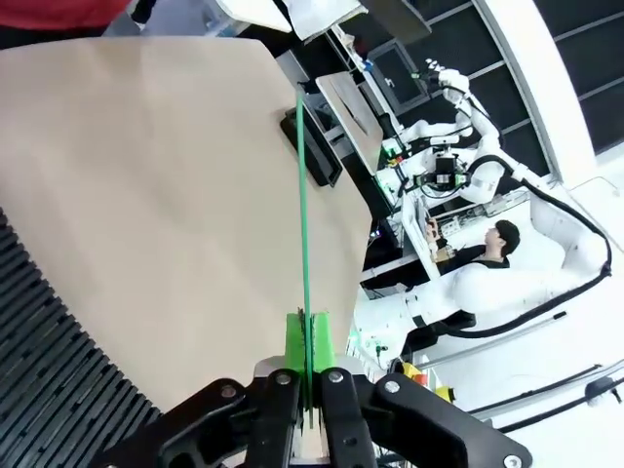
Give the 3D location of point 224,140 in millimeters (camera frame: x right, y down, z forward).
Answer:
(-130, -148, 507)

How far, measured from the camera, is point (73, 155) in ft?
0.89

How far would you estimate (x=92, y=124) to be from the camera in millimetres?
301

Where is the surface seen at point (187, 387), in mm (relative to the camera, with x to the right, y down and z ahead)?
(-112, 134, 288)

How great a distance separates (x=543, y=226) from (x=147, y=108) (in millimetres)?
960

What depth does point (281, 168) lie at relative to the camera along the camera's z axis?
634 mm

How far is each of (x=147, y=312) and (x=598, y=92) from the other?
18.051 feet

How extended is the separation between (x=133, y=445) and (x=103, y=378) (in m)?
0.17

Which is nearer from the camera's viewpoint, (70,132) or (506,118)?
(70,132)

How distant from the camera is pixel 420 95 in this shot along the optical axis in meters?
4.19

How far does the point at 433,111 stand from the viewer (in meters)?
4.27

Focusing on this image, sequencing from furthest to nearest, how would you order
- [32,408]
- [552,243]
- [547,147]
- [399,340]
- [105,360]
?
1. [547,147]
2. [552,243]
3. [399,340]
4. [105,360]
5. [32,408]

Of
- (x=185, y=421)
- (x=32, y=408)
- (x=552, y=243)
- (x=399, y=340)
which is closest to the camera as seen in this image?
(x=185, y=421)

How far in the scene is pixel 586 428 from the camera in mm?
1637

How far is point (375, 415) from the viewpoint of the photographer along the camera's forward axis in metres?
0.10

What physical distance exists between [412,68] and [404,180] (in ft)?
9.59

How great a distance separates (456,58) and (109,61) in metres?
4.55

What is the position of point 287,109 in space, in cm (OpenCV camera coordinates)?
(-5.7, -30.3, 78.6)

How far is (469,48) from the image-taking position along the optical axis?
3.69m

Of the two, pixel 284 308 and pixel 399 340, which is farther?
pixel 399 340

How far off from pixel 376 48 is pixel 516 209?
2763 millimetres

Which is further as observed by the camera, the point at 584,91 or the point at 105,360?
the point at 584,91

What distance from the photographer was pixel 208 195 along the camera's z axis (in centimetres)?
42.6
